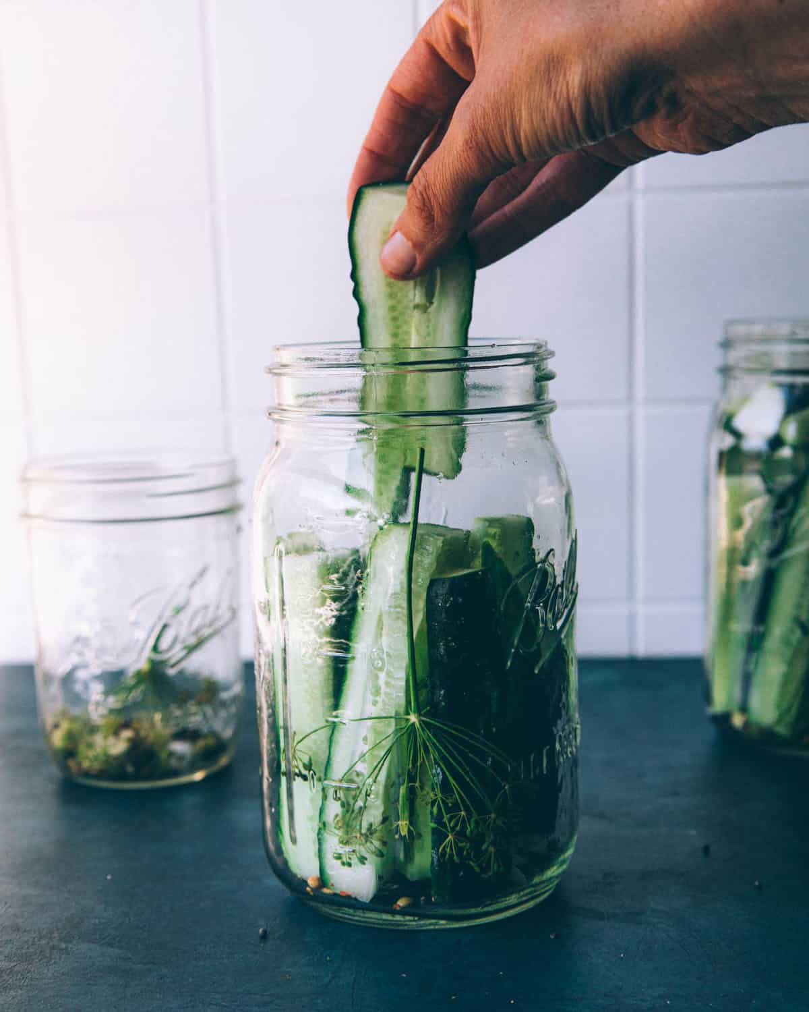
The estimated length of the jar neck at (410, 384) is 8.5 centimeters.
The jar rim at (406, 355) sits 45.4 centimeters from the camera.
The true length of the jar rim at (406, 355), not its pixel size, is 8.8 centimeters.
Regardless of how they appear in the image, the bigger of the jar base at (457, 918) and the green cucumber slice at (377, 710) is the green cucumber slice.
